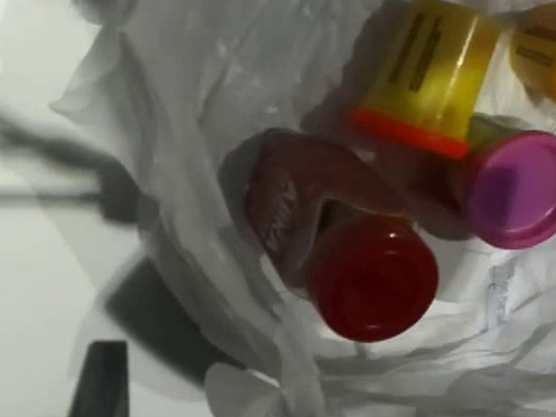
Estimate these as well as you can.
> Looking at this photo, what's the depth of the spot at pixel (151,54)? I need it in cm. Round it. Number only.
28
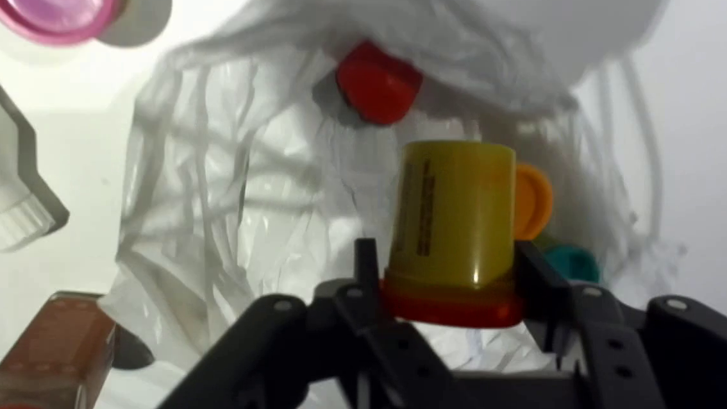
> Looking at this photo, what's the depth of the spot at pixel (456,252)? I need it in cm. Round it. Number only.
15
